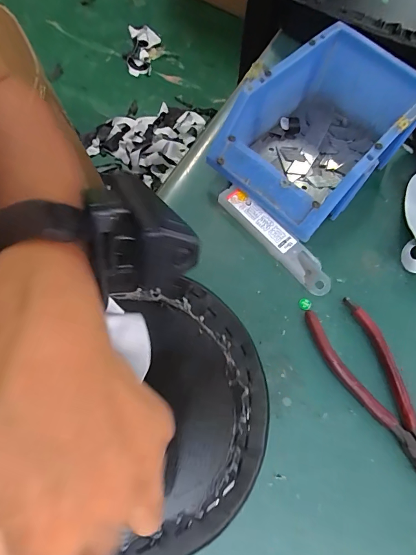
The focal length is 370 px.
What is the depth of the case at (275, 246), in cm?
32.7
